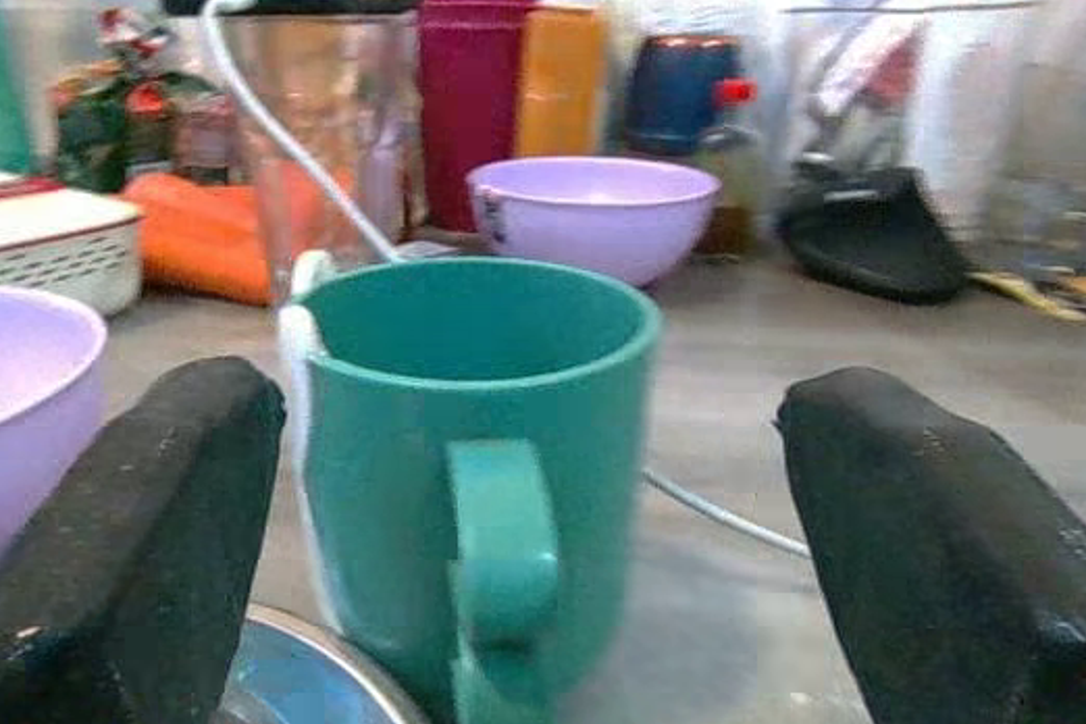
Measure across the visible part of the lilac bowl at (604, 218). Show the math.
Real span ≈ 12.8 cm
Edge pixels: (474, 208), (704, 227)
Span in pixels = sqrt((704 - 474)^2 + (227 - 208)^2) = 231 px
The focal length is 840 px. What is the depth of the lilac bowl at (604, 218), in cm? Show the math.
Depth = focal length * real span / span in pixels = 840 * 12.8 / 231 = 46.5 cm
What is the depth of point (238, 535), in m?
0.085
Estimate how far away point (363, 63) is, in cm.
34.6
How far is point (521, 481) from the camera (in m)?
0.143
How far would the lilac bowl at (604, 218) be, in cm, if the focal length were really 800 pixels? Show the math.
Depth = focal length * real span / span in pixels = 800 * 12.8 / 231 = 44.3 cm
